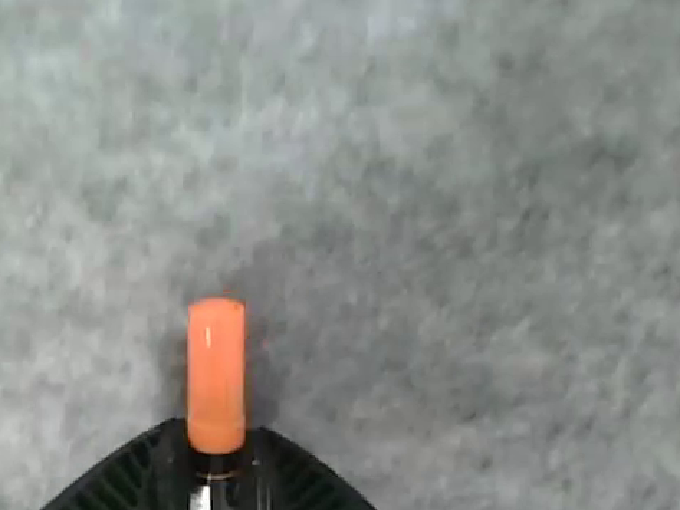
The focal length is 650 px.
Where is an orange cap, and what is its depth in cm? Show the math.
Location: (214, 318)
Edges: (216, 298), (216, 453)
Apparent size = 453 - 298 = 155 px
Real size: about 2.7 cm
Depth = focal length * real size / apparent size = 650 * 2.7 / 155 = 11.3 cm
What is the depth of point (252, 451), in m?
0.12
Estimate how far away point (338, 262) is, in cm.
11.7
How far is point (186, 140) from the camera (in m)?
0.11
